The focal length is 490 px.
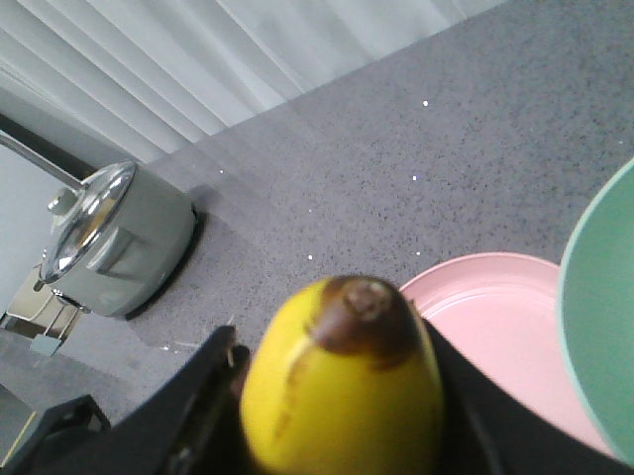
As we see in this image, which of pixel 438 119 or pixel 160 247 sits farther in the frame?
pixel 160 247

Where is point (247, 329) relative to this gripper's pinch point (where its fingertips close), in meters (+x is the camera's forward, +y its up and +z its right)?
(0.446, -0.087, -0.080)

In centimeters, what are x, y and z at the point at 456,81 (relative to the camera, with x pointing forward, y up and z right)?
(55.8, 16.4, 16.2)

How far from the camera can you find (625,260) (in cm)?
24.0

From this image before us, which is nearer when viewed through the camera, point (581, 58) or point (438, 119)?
point (581, 58)

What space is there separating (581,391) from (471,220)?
0.787 ft

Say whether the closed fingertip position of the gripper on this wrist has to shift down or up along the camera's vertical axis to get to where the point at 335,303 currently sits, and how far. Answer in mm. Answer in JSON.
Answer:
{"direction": "up", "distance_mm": 19}

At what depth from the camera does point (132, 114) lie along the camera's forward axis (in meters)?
1.156

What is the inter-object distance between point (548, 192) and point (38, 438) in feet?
1.195

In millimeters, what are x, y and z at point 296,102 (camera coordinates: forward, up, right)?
(863, 219, -30)

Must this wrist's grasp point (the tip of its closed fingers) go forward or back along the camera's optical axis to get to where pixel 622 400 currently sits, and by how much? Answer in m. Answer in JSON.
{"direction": "forward", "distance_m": 0.084}

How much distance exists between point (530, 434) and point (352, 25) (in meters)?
0.703

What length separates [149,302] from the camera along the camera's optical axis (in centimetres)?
80.6

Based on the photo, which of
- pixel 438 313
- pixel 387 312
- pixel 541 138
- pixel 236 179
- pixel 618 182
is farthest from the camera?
pixel 236 179

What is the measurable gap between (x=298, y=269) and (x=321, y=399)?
49.0 centimetres

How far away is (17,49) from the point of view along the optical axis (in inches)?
42.37

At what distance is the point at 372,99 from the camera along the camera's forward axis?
0.670 m

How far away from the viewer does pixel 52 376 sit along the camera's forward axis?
3.030 feet

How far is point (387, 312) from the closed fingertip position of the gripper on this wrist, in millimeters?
42

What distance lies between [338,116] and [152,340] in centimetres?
42.7

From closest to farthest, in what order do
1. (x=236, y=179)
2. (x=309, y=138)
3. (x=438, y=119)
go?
1. (x=438, y=119)
2. (x=309, y=138)
3. (x=236, y=179)

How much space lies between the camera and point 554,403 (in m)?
0.287

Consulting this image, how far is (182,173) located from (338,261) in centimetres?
67.4

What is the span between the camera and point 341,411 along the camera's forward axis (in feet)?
0.233

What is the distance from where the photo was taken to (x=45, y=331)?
113.2cm

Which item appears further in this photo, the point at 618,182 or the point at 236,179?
the point at 236,179

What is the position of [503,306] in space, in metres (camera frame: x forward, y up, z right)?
(0.342, -0.056, 0.132)
